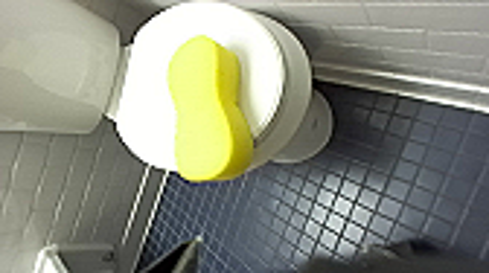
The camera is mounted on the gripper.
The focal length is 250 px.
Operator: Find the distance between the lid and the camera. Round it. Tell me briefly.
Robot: Around 60 cm.
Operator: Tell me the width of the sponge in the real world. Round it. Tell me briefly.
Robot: 11 cm, roughly.
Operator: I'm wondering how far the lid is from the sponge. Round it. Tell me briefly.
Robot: Just about 29 cm.
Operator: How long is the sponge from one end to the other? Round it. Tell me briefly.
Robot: Best guess, 22 cm.
